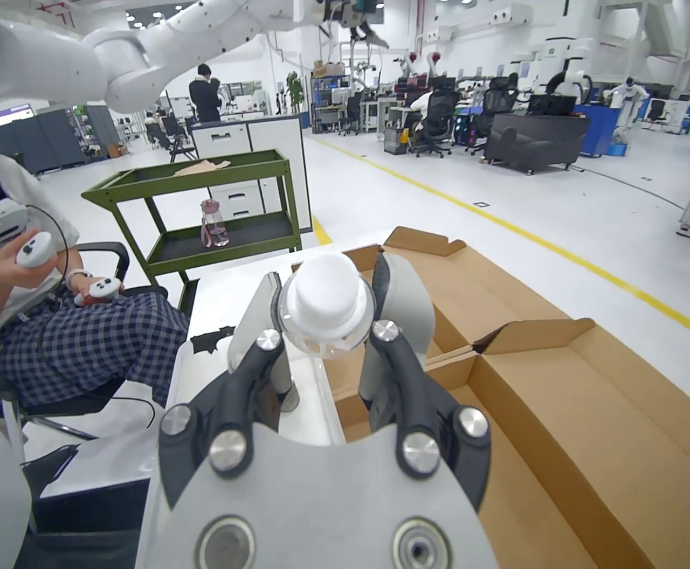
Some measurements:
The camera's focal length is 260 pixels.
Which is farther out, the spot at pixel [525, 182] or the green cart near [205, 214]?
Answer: The spot at pixel [525, 182] is more distant.
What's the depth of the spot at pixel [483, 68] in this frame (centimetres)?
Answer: I'd estimate 524.4 cm.
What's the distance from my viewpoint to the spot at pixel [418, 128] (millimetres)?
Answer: It's 4153 mm away.
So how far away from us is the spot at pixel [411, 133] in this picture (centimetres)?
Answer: 425.3 cm from the camera.
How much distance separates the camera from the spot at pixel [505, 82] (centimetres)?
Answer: About 332.0 cm.
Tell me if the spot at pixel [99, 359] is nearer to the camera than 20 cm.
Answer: No.
